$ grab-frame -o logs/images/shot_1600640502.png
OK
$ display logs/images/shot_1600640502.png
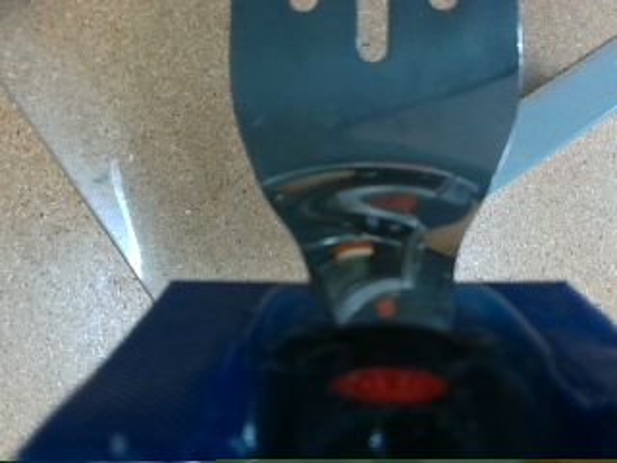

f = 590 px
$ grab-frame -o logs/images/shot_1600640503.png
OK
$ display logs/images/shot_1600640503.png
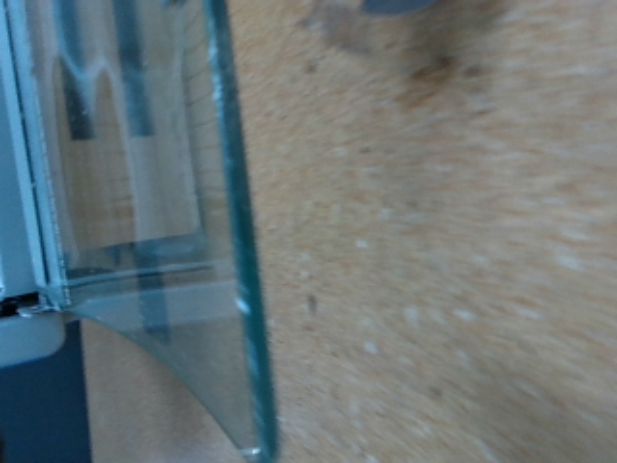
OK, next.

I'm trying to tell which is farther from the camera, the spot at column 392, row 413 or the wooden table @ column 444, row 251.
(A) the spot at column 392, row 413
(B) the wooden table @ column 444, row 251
A
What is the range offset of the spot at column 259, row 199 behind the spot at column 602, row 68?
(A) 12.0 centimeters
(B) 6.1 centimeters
A
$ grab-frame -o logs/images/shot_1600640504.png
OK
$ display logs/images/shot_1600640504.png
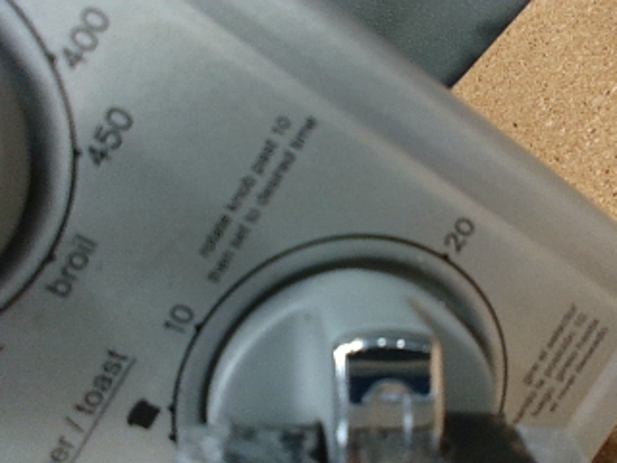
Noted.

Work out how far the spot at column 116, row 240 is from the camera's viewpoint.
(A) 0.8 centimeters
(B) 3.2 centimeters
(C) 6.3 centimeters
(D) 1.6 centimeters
C
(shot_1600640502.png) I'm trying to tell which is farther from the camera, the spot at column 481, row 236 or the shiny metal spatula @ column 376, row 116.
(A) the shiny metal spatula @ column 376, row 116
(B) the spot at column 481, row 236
B
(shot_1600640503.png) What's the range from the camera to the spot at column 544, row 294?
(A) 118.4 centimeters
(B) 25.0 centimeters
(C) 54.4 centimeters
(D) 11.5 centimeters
D
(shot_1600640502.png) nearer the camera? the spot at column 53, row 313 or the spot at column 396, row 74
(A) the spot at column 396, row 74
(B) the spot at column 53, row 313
A
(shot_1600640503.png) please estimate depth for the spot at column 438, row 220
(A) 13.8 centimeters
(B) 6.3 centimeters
A
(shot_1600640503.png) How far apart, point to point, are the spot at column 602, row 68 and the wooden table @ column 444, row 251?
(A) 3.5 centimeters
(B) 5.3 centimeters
B
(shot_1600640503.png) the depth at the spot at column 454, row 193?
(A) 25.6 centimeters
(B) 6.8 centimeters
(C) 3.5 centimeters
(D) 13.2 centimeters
D
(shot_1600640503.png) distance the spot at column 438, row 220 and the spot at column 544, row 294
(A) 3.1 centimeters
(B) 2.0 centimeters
A
